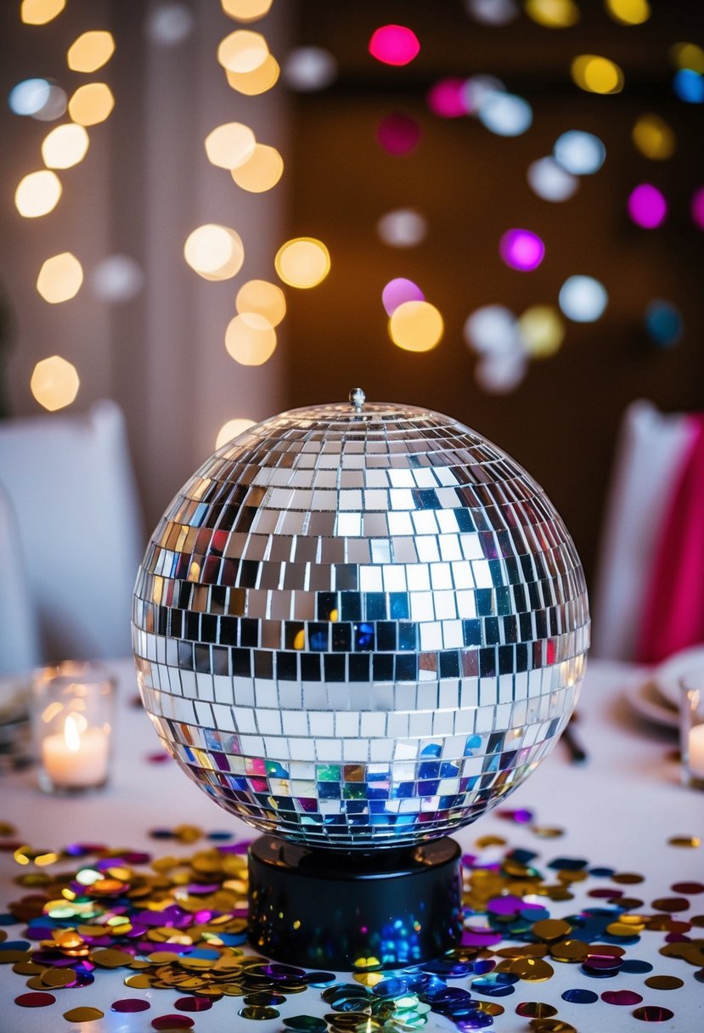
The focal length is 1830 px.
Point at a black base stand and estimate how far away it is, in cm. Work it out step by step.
Position in the image: (354, 904)
Opposite edges: (249, 904), (459, 904)
Apparent size = 459 - 249 = 210 px
True size ≈ 9.8 cm
Depth = focal length * true size / apparent size = 1830 * 9.8 / 210 = 85.4 cm
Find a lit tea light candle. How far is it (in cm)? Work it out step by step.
Position in the image: (76, 755)
Opposite edges: (42, 763), (109, 747)
Apparent size = sqrt((109 - 42)^2 + (763 - 747)^2) = 69 px
True size ≈ 3.9 cm
Depth = focal length * true size / apparent size = 1830 * 3.9 / 69 = 103.4 cm
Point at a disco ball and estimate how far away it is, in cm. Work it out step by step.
Position in the image: (359, 624)
Opposite edges: (139, 677), (582, 574)
Apparent size = sqrt((582 - 139)^2 + (677 - 574)^2) = 455 px
True size ≈ 20.2 cm
Depth = focal length * true size / apparent size = 1830 * 20.2 / 455 = 81.2 cm
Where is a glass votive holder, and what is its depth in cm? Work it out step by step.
Position in the image: (72, 726)
Opposite edges: (71, 793), (73, 661)
Apparent size = sqrt((73 - 71)^2 + (793 - 661)^2) = 132 px
True size ≈ 7.7 cm
Depth = focal length * true size / apparent size = 1830 * 7.7 / 132 = 106.8 cm
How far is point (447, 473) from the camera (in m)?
0.823
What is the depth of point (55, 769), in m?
1.064
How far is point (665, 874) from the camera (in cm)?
94.5
